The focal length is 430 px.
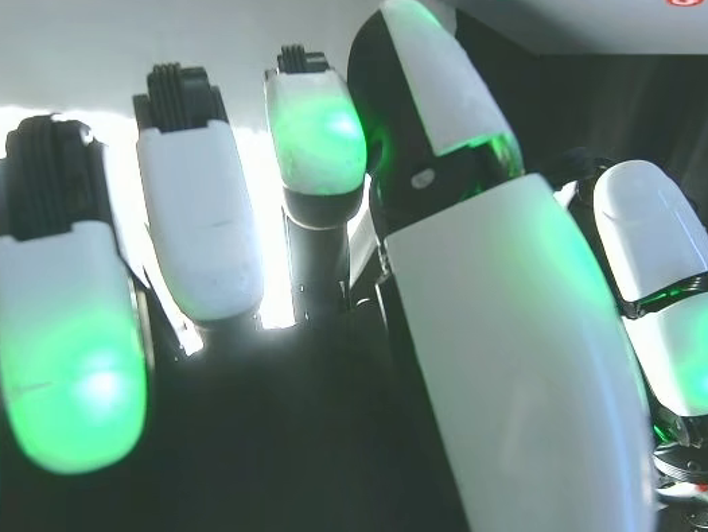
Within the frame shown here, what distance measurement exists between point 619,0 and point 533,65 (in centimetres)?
22.6

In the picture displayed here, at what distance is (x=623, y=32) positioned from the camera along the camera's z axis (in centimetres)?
54.3

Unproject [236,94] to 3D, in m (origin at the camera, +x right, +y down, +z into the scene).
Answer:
(-0.119, -0.173, 0.430)

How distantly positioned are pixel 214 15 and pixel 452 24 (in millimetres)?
318

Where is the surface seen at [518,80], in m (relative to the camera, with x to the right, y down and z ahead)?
(0.254, -0.287, 0.677)

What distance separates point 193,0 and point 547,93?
1.902 feet

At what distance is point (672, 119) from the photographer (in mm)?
634

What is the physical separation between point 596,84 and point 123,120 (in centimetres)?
67.0

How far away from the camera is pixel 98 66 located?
348 millimetres

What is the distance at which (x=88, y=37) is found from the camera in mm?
334

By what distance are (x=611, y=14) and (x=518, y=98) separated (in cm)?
20.2

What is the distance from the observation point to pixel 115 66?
0.355m

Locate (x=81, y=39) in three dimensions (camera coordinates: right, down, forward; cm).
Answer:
(-22.3, -18.6, 33.2)

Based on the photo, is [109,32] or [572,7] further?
[572,7]

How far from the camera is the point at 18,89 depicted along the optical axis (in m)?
0.321

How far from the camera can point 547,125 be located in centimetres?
73.5

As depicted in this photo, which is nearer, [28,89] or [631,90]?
[28,89]

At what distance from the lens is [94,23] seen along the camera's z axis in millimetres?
333

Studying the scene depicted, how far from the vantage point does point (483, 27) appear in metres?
0.592

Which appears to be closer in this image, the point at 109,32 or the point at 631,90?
the point at 109,32

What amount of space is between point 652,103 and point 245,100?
0.590 metres
